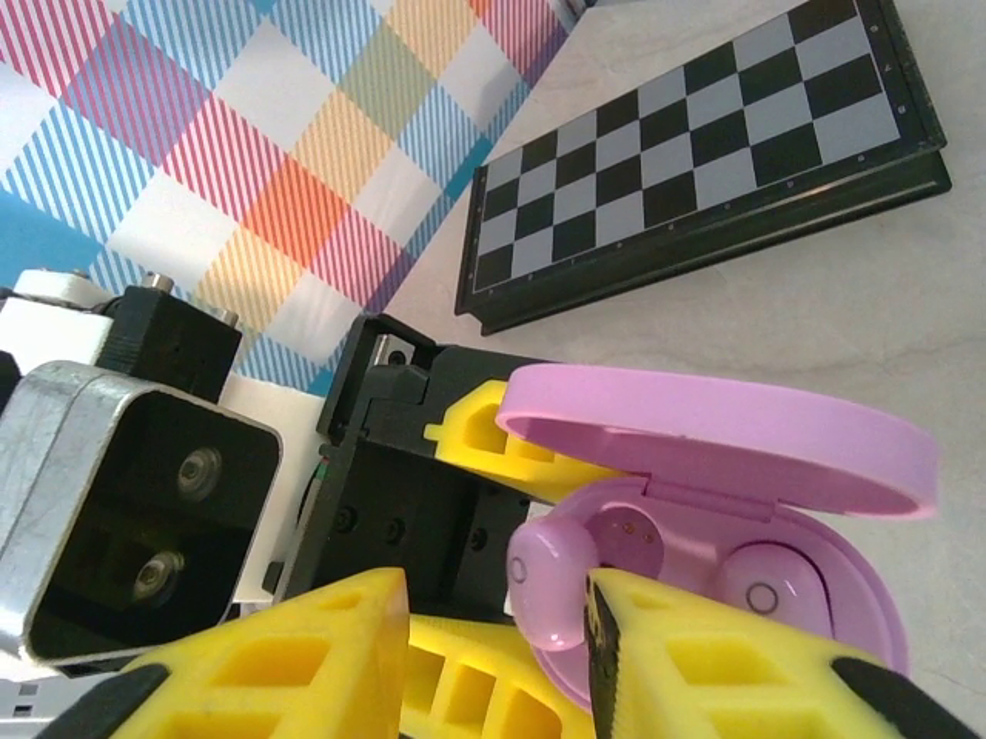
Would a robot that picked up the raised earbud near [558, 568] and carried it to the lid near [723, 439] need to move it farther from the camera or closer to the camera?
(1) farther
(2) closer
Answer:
2
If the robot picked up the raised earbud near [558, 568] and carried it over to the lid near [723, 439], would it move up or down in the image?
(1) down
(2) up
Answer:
2
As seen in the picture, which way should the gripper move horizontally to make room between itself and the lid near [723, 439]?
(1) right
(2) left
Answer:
2
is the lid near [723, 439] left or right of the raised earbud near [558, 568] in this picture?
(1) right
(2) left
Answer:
1
